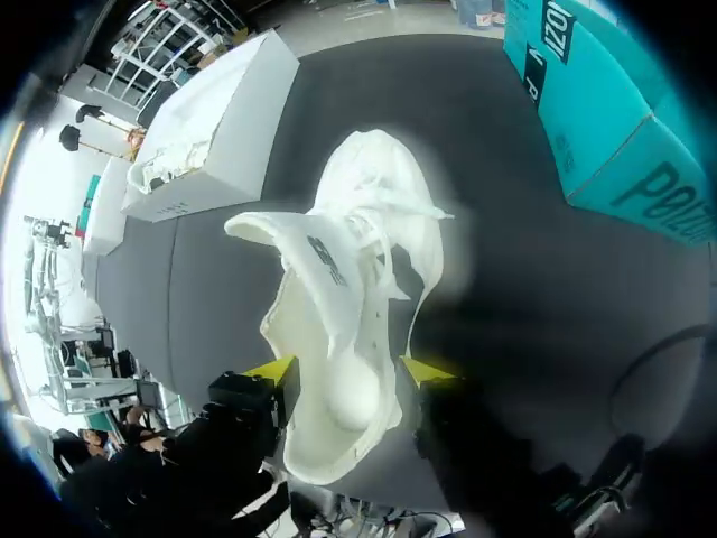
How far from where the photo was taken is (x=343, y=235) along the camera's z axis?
12.0 cm

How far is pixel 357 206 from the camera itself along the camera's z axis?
0.457 feet

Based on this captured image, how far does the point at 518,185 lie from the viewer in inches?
7.08

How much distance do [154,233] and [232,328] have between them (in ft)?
1.19

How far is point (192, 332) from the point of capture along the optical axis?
0.32 meters

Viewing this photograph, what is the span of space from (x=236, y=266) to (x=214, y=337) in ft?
0.38

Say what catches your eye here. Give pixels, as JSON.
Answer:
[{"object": "white shoe", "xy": [348, 281]}]

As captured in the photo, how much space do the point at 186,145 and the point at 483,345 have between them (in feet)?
1.46

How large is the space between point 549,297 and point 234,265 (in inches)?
14.33

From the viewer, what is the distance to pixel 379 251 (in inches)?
5.19

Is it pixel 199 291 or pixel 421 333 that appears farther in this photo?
pixel 199 291

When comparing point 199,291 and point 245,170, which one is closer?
point 245,170

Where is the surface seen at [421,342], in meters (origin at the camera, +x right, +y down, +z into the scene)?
(0.064, 0.066, 0.202)

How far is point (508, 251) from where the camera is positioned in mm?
181

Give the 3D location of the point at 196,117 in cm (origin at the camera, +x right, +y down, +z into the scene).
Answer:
(-38.1, -37.8, 39.8)

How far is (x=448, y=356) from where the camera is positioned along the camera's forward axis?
0.19 metres

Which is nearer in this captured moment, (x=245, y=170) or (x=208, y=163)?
(x=208, y=163)

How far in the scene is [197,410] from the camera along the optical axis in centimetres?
31.2
